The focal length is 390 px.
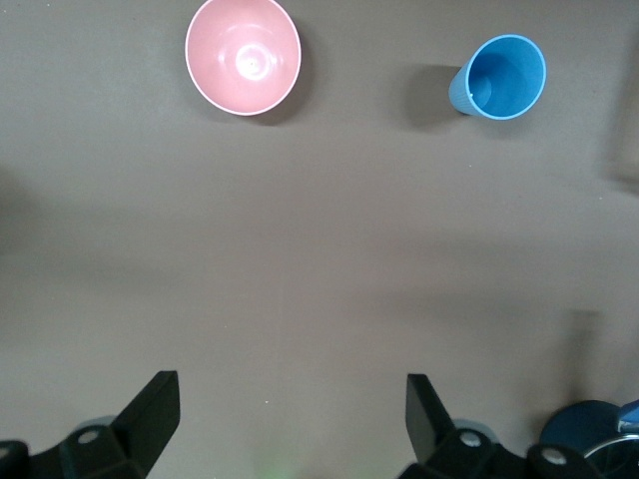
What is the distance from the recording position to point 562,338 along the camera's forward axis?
581mm

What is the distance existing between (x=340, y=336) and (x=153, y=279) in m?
0.294

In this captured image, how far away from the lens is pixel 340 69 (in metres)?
0.497

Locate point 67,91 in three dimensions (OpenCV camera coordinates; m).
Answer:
(-0.340, -0.200, 0.511)

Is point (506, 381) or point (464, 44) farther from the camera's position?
point (506, 381)

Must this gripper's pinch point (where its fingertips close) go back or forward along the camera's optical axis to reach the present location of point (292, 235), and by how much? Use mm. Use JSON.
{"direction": "forward", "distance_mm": 387}

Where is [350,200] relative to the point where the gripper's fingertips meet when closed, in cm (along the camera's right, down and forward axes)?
(5.1, -11.7, 37.4)

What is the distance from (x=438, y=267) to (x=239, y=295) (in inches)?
11.65

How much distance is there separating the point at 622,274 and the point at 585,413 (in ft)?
0.711

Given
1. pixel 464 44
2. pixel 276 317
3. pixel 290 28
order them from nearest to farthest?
pixel 290 28, pixel 464 44, pixel 276 317

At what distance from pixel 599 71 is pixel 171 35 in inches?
21.71

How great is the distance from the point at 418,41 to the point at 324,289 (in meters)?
0.356

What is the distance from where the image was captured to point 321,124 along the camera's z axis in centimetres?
51.4

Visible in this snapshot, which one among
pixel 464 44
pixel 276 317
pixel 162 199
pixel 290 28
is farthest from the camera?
pixel 276 317

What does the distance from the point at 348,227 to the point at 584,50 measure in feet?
1.228

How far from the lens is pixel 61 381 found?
0.619 meters

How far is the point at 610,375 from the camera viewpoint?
1.948 ft

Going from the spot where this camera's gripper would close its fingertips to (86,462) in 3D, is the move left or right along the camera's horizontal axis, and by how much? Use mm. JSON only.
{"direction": "left", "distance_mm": 47}

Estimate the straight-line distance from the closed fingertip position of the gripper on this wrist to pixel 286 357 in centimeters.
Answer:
45.4

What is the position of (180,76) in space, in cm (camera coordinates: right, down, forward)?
(-18.6, -21.6, 50.4)

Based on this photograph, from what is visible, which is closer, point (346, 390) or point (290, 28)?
point (290, 28)

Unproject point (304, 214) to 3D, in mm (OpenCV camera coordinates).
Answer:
(-25, -38, 544)

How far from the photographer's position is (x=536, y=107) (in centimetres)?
50.3

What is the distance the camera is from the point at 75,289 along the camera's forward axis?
0.580 meters

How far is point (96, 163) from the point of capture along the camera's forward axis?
0.533 meters

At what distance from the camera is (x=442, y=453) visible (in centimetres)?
9.9

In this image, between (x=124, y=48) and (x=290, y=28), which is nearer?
(x=290, y=28)
